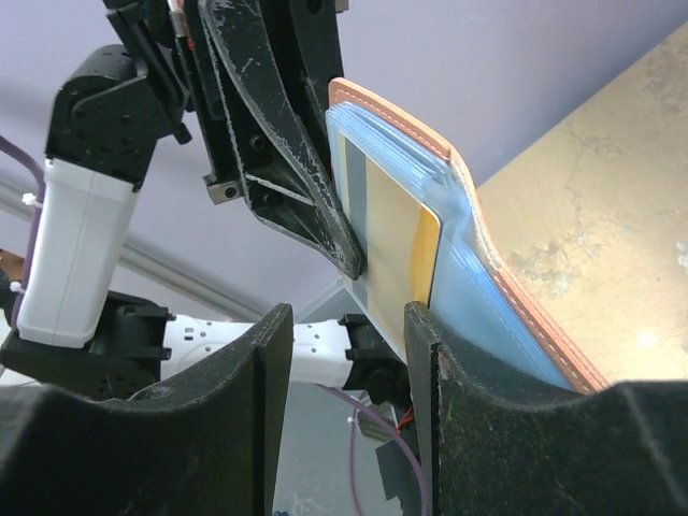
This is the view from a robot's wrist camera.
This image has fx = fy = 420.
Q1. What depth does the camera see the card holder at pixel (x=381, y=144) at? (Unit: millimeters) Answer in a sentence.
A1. The distance from the camera to the card holder comes out to 129 mm.

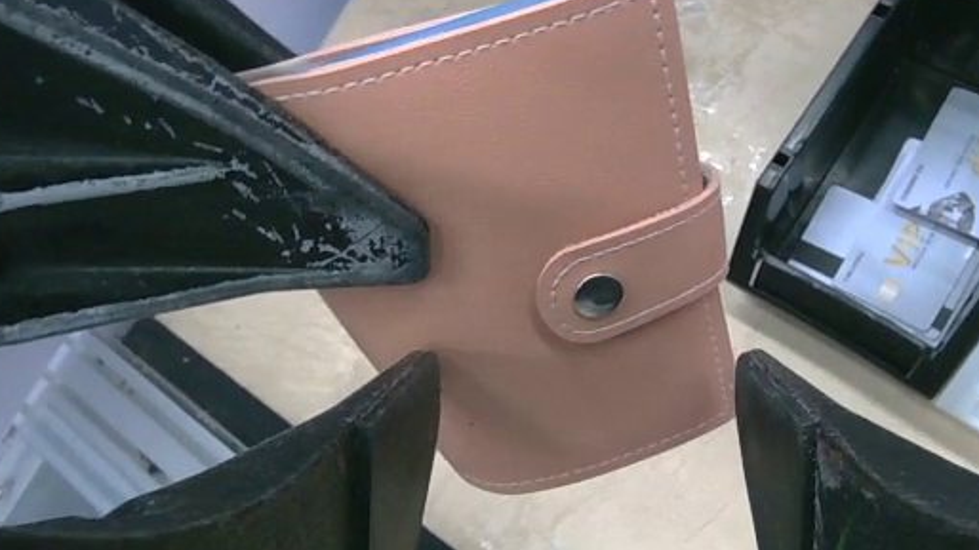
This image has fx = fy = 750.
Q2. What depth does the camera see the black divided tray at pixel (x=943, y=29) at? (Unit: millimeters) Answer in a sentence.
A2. The distance from the camera to the black divided tray at pixel (x=943, y=29) comes out to 386 mm.

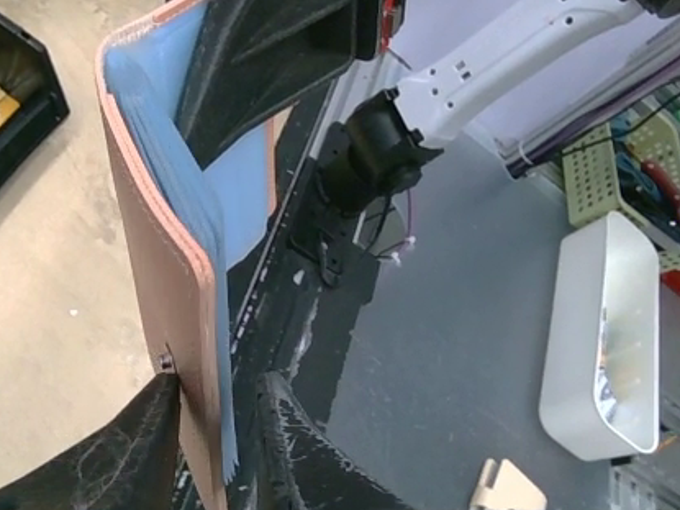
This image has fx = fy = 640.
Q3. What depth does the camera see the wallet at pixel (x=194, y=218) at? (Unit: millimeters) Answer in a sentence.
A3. The distance from the camera to the wallet at pixel (x=194, y=218) comes out to 128 mm.

